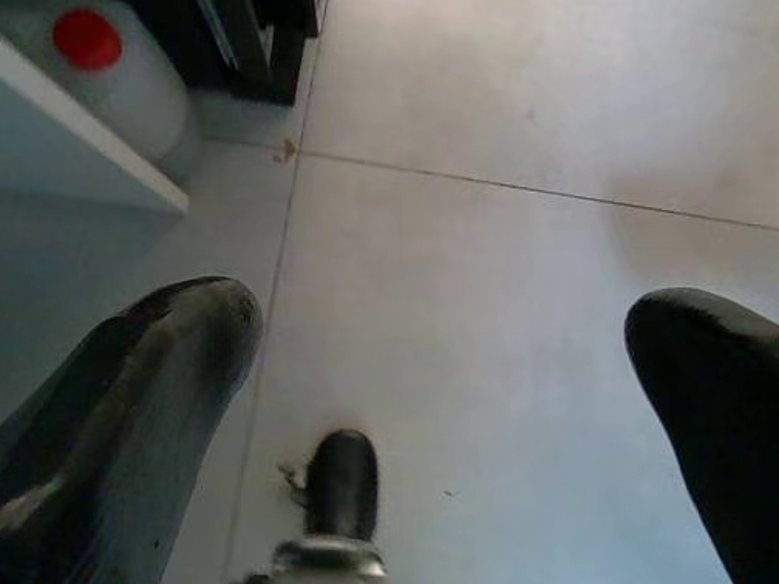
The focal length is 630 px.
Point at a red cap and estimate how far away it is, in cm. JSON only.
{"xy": [85, 37], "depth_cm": 45.3}
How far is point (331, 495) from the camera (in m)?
0.607
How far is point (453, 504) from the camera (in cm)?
65.3
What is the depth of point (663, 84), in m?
0.741
